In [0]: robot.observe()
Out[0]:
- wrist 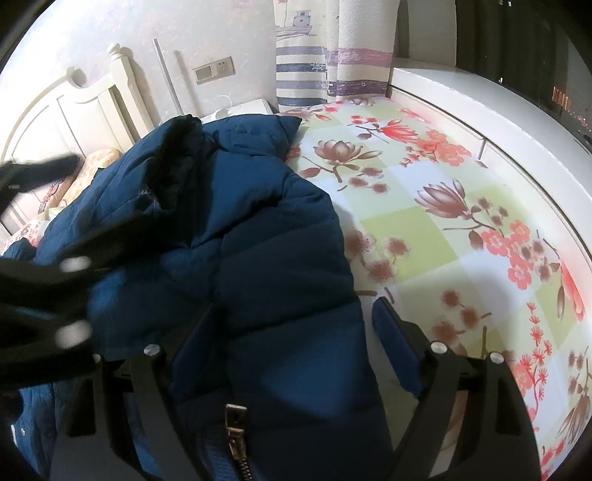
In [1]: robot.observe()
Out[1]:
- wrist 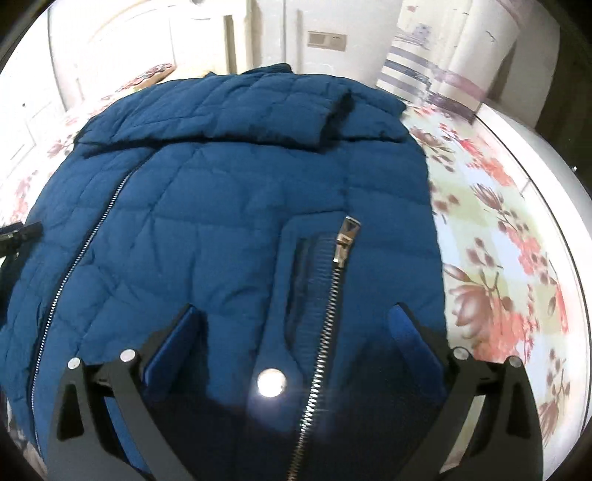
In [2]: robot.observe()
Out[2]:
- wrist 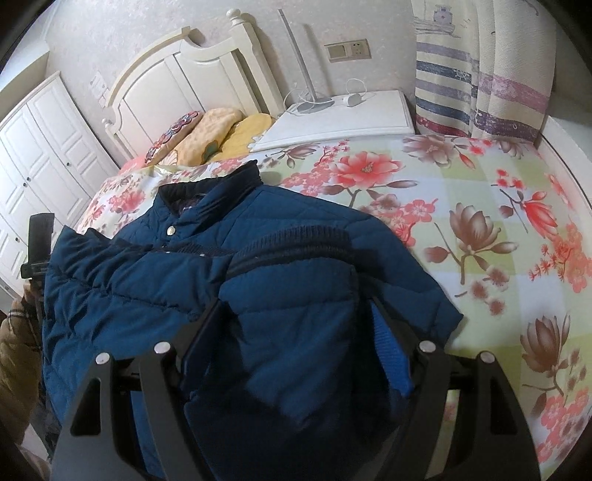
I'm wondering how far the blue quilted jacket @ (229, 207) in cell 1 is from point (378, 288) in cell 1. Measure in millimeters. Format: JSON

{"result_mm": 103}

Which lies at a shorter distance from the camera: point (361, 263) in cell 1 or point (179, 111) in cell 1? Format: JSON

{"result": "point (361, 263) in cell 1"}

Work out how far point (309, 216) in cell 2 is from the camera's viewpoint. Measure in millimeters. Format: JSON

{"result_mm": 203}

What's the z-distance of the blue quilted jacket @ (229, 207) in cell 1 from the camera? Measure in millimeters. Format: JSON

{"result_mm": 143}

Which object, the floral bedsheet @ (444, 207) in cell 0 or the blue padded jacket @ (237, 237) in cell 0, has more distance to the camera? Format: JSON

{"result": "floral bedsheet"}

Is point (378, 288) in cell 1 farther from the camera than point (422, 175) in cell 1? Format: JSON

{"result": false}

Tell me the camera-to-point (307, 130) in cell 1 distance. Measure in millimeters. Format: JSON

{"result_mm": 169}

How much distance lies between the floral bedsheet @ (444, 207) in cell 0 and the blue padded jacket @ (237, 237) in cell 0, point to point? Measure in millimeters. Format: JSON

{"result_mm": 166}

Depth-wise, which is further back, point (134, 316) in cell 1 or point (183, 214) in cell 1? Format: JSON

{"result": "point (183, 214) in cell 1"}

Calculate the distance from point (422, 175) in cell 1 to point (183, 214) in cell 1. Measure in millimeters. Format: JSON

{"result_mm": 192}

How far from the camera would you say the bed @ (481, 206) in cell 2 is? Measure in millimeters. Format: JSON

{"result_mm": 164}

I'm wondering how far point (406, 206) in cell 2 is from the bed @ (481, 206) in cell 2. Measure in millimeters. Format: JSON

{"result_mm": 81}

